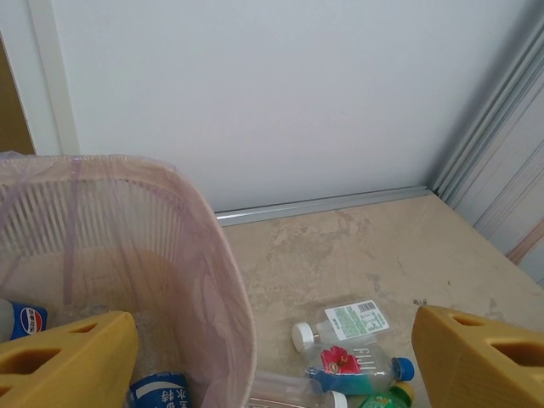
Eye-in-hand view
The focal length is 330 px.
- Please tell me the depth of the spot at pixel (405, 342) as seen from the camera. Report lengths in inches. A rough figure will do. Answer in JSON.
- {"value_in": 21}
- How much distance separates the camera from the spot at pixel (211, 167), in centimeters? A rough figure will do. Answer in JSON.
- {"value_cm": 69}
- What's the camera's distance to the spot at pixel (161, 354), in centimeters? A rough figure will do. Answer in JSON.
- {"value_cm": 34}
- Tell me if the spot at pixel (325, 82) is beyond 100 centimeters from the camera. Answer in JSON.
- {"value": false}
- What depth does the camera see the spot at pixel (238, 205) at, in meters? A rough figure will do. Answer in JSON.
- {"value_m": 0.79}
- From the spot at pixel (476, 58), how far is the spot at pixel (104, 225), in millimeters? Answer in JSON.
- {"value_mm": 875}
